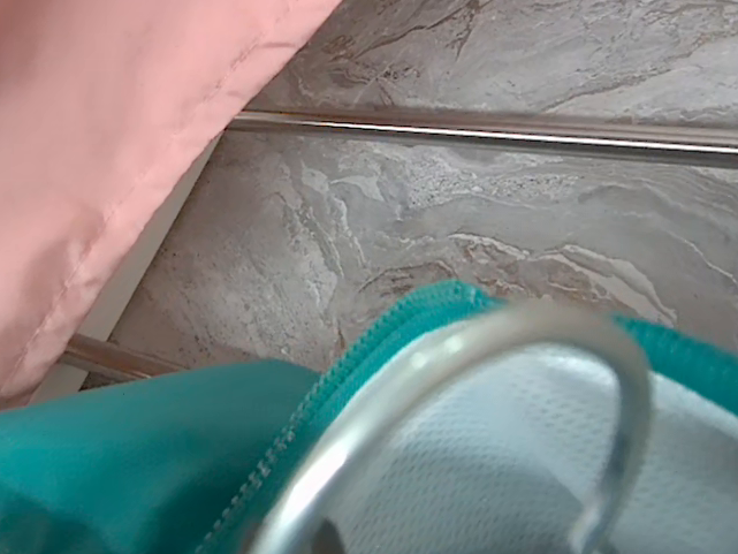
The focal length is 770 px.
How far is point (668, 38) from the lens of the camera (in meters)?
0.422

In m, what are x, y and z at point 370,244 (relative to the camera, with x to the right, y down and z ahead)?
(-0.002, -0.019, 0.418)

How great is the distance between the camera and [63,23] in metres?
0.297

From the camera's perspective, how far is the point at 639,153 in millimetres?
389

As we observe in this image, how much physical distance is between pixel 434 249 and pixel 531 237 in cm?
4.9

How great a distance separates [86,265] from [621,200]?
25.3 centimetres

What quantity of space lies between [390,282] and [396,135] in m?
0.085

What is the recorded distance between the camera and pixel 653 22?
0.430 meters

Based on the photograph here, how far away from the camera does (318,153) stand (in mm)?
463

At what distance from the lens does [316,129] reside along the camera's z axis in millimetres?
461

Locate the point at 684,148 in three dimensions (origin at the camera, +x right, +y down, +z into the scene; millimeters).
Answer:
(149, -60, 379)

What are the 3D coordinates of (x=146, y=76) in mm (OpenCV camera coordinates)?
(-100, -84, 327)

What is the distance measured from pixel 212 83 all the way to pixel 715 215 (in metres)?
0.235

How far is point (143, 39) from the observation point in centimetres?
32.0

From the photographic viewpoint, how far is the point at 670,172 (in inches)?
15.08

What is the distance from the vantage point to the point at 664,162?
385mm
